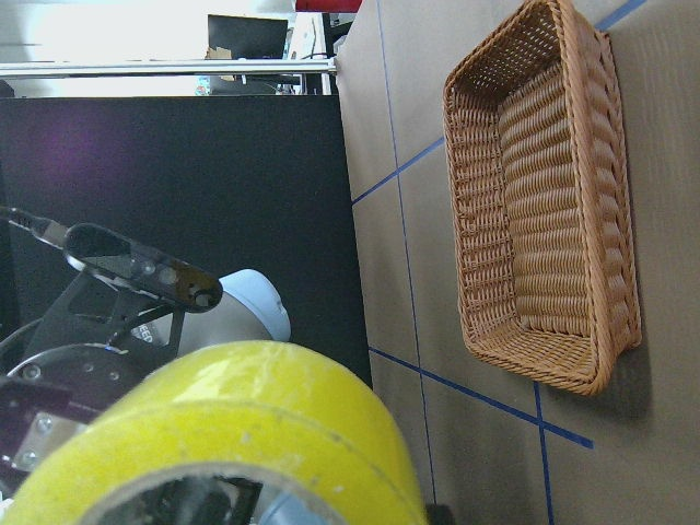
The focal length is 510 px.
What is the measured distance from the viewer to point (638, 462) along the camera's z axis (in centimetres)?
46.4

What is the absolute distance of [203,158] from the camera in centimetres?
135.9

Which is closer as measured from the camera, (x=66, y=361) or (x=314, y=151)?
(x=66, y=361)

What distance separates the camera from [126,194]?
130.8 cm

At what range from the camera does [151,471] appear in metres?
0.092

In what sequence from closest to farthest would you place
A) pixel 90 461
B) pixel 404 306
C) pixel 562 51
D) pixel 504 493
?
pixel 90 461, pixel 562 51, pixel 504 493, pixel 404 306

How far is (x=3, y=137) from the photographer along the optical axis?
48.91 inches

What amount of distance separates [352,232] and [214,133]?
46.1cm

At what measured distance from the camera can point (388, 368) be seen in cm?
123.8

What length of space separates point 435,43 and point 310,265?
0.751 metres

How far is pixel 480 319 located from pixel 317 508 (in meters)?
0.557

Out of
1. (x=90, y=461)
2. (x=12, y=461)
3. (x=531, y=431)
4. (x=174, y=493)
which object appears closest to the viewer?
(x=90, y=461)

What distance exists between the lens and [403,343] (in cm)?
110.4

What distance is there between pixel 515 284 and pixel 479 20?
347 mm

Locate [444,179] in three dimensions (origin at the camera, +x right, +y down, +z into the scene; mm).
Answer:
(149, -130, 811)

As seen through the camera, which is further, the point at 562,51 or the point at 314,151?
the point at 314,151

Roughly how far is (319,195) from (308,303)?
1.001 ft

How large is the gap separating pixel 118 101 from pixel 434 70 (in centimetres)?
90.4

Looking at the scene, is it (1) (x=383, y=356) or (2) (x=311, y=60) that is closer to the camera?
(1) (x=383, y=356)

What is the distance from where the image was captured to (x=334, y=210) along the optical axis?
4.688 feet

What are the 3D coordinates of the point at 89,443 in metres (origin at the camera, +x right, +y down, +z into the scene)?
(-0.048, 0.034, 0.093)

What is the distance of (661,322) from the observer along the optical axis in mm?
423

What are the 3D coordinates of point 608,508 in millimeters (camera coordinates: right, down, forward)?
(260, 250, 509)
